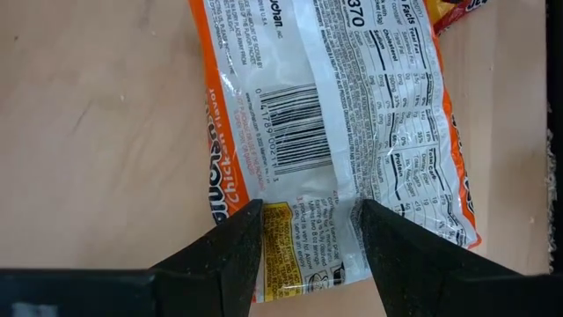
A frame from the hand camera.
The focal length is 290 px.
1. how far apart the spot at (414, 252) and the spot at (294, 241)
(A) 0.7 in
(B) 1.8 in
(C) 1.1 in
(B) 1.8 in
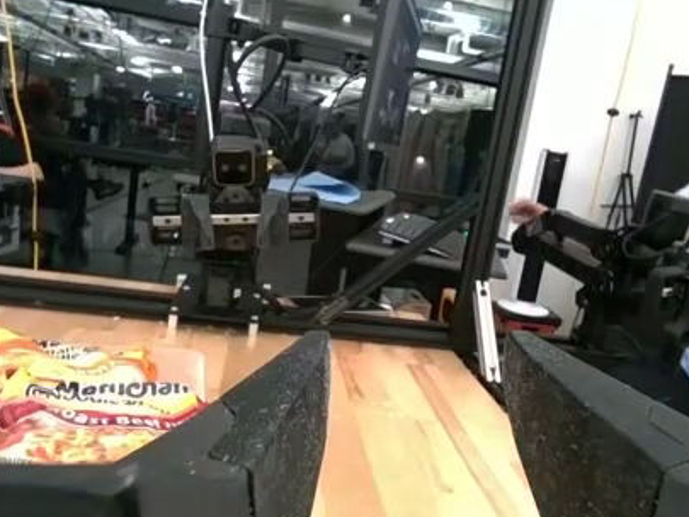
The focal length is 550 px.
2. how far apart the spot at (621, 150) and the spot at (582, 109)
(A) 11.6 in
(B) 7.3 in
(A) 11.6 in
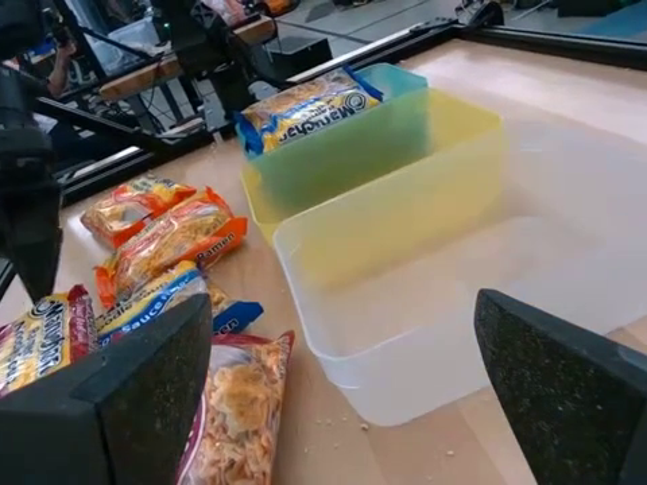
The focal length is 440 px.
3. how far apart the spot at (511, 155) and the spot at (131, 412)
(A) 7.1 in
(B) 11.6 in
(B) 11.6 in
